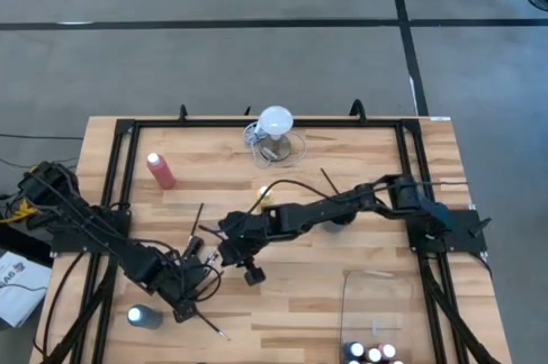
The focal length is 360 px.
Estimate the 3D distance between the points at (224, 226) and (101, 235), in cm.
30.3
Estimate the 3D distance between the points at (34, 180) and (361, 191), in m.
0.619
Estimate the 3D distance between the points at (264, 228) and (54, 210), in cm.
41.5
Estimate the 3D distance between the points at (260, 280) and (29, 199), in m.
0.514
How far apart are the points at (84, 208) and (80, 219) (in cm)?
2.2
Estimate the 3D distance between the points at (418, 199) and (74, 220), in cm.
65.1
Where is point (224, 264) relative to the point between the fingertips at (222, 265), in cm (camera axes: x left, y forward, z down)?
-0.8, -1.6, -0.7
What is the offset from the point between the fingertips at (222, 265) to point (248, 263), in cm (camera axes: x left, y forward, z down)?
-7.0, -5.9, -2.1
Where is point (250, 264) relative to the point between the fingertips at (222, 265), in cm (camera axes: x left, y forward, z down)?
-7.6, -6.4, -2.0
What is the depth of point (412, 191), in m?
0.706
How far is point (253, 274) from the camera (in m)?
0.852
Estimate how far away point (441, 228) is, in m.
0.882
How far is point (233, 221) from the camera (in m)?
0.795
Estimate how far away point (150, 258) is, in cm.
73.9
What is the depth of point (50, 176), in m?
0.670
